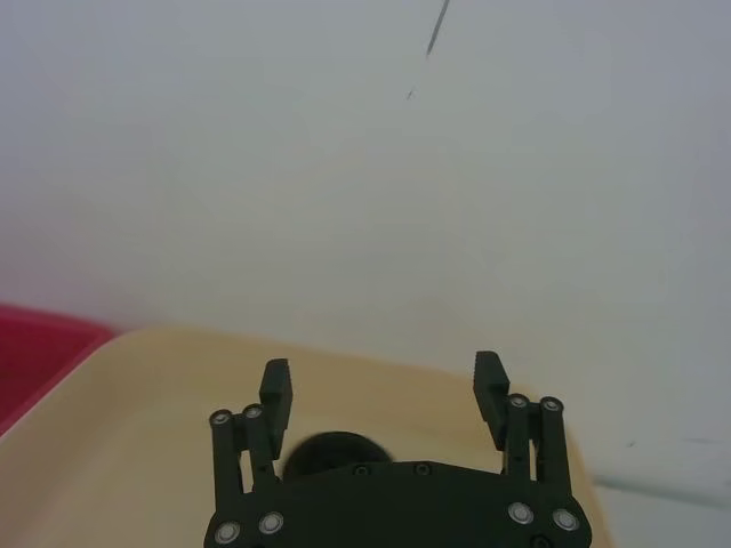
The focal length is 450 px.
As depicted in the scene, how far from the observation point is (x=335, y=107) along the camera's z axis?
0.283 metres

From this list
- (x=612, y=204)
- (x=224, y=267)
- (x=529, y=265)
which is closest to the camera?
(x=612, y=204)

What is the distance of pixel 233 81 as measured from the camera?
0.923 ft

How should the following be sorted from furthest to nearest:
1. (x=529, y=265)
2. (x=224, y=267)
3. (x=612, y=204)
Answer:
(x=224, y=267) > (x=529, y=265) > (x=612, y=204)

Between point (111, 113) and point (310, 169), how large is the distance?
0.139m

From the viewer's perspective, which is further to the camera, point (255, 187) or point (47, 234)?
point (47, 234)

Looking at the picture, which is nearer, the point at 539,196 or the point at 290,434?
the point at 539,196

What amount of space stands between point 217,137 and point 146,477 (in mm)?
251

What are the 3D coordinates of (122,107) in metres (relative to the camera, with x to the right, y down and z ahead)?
(-0.163, -0.111, 0.297)

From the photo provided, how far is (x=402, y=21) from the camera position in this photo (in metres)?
0.253

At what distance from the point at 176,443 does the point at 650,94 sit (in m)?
0.406

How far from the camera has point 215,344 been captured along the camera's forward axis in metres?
0.364

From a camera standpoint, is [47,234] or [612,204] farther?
[47,234]

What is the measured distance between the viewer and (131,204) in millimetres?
331

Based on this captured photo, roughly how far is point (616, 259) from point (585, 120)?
0.329 ft

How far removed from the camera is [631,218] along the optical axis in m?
0.292

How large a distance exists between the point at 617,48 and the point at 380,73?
13.2 cm

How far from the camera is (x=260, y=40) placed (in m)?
0.268

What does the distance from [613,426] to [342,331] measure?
24.2cm

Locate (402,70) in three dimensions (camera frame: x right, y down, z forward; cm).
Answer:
(2.1, -12.2, 26.7)

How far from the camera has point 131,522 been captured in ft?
0.983

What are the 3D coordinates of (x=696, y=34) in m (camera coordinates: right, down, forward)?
(0.174, -0.127, 0.236)

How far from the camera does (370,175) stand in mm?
301
